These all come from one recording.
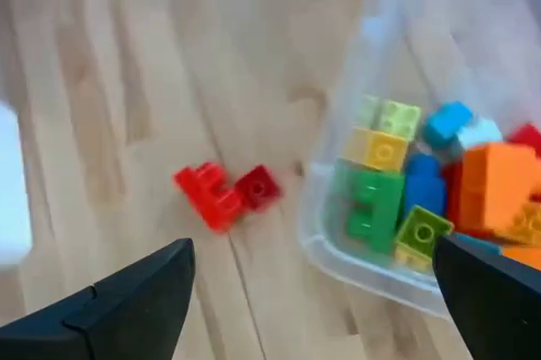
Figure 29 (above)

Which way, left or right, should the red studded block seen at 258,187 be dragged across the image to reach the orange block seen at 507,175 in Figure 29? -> right
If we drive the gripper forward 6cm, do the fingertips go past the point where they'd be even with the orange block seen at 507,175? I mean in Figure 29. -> no
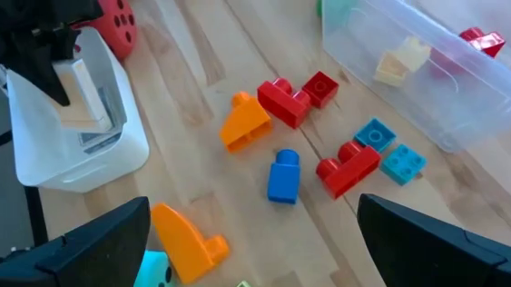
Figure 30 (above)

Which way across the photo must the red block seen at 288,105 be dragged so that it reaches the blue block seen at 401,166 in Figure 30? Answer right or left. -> right
